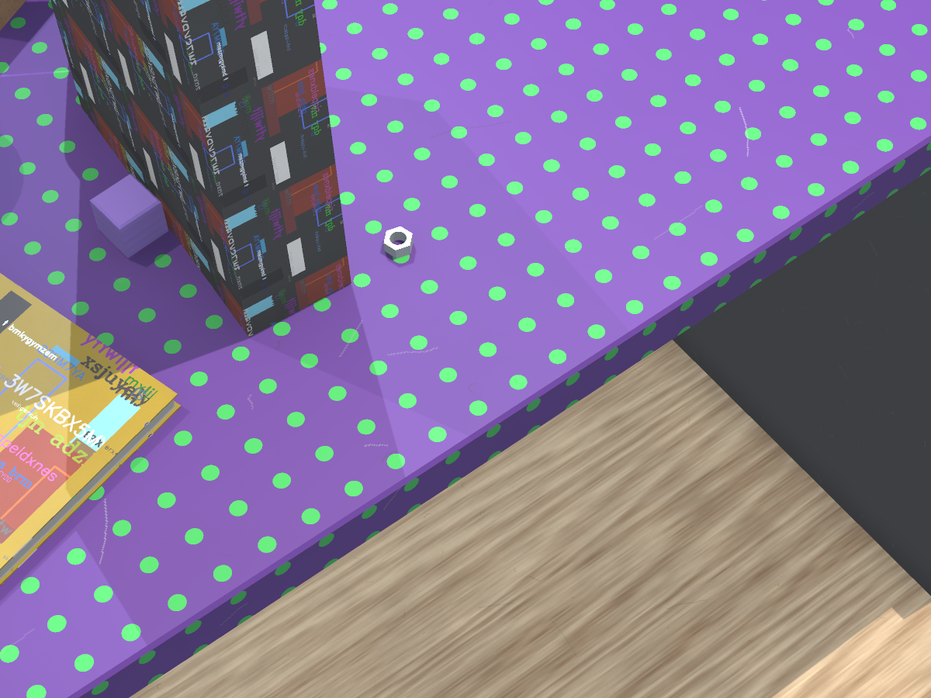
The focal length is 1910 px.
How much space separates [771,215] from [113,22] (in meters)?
0.330

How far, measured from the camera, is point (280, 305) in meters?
0.900

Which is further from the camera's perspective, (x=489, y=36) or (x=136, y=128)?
(x=489, y=36)

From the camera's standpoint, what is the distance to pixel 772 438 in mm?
1646

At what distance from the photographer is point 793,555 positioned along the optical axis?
62.24 inches

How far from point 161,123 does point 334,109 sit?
0.514 feet

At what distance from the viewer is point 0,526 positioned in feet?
2.748

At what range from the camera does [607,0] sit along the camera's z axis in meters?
1.024

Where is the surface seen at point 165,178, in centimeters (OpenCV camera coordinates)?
(-14.0, -8.0, 89.5)

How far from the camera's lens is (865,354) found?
1439 mm

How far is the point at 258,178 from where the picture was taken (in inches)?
32.46

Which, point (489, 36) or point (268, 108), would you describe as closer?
point (268, 108)

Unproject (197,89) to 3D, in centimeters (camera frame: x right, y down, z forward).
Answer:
(-10.7, -10.4, 76.3)

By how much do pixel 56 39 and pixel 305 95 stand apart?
0.271m

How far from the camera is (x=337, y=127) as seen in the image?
0.978m

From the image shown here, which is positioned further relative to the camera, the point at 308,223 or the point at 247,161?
the point at 308,223

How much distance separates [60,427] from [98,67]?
0.569 ft

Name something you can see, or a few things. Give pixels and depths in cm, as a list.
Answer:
- nut (398, 236): 93.3 cm
